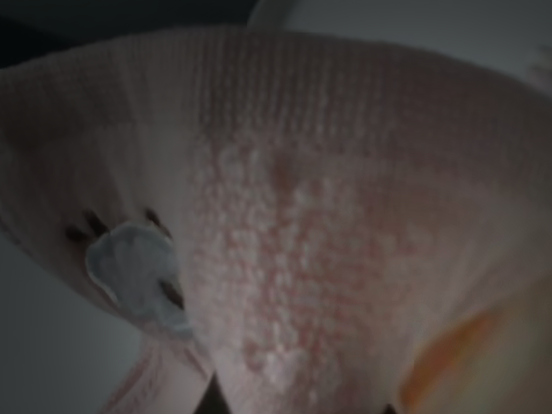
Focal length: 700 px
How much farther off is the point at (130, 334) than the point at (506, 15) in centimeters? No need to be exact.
11 cm

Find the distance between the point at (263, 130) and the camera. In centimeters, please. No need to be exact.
9 cm

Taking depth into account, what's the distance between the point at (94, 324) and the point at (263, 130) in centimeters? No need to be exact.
32 cm

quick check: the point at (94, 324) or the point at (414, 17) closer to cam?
The point at (414, 17)

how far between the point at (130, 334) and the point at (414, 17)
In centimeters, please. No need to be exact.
21 cm

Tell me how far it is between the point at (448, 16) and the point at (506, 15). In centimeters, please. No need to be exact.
2 cm

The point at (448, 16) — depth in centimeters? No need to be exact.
26 cm

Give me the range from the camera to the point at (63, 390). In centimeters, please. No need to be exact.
40 cm

